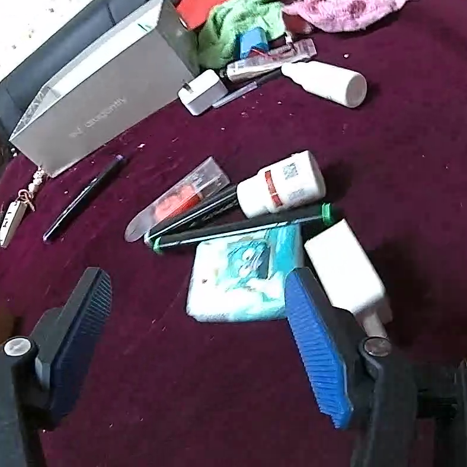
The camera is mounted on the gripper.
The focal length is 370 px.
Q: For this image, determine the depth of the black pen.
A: 42.8 cm
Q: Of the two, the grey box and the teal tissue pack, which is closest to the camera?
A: the teal tissue pack
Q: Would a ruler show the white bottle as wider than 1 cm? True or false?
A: true
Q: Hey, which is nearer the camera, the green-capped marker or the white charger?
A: the white charger
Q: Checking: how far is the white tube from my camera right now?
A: 27.8 cm
